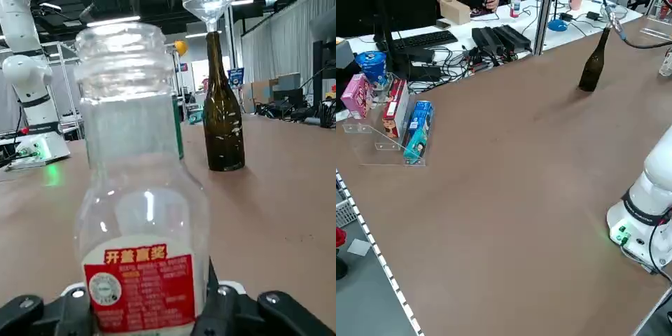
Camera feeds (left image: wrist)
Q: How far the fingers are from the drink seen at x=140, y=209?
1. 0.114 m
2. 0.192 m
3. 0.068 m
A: 3.
